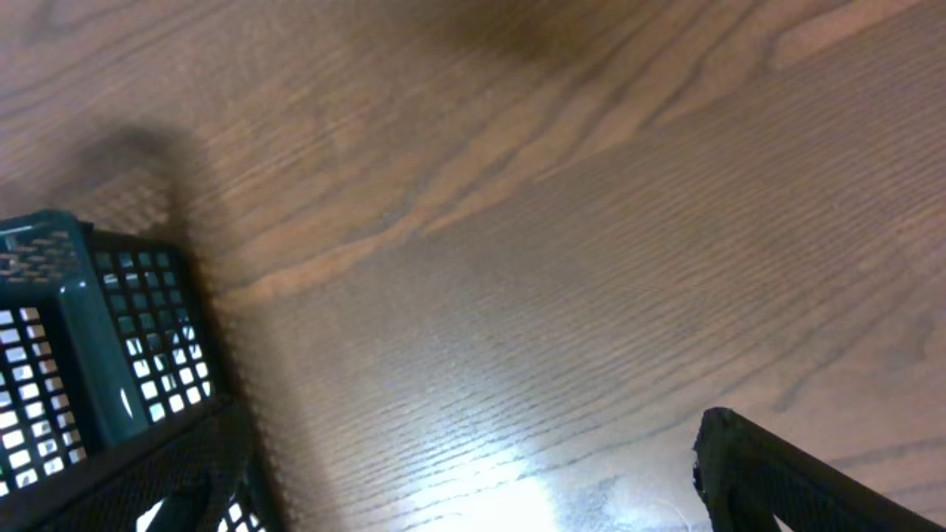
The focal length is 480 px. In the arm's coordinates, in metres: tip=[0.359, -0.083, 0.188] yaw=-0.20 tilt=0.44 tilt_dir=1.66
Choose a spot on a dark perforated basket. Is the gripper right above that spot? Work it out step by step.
Dark perforated basket: pixel (74, 361)
Spot straight below the gripper: (513, 318)
Gap right in the picture ≈ -0.293 m
Gap up in the picture ≈ -0.033 m
Picture right, in the arm's axes = (cos(yaw), sin(yaw)) = (cos(-0.20), sin(-0.20)) = (0.980, -0.199)
Picture up, in the arm's axes = (-sin(yaw), cos(yaw)) = (0.199, 0.980)
Move = gap right × picture right + gap up × picture up = -0.293 × (0.980, -0.199) + (-0.033) × (0.199, 0.980) = (-0.294, 0.026) m
New position = tip + move = (0.359, -0.083) + (-0.294, 0.026) = (0.065, -0.057) m
Distance to move = √((-0.294)² + 0.026²) = 0.295 m
Lined up (within 0.02 m)? 0.295 ≥ 0.02, so no
